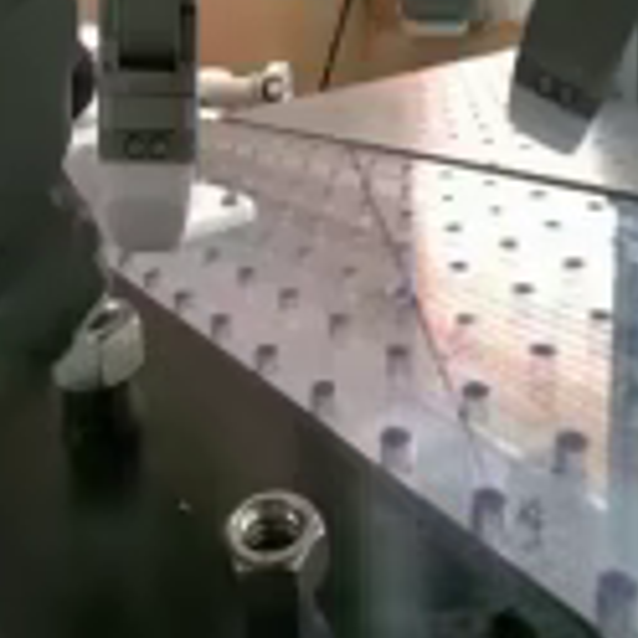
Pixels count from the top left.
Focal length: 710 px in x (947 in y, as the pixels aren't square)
| the surface at (414, 43) depth (metres) | 3.188 |
| point-to-point distance the surface at (326, 383)–the surface at (506, 2) (metres) | 2.893 |
| the surface at (321, 475) z distance from camera (metres) | 0.133 |
| 3D distance between the surface at (321, 475) and the surface at (414, 43) (metres) | 3.234 |
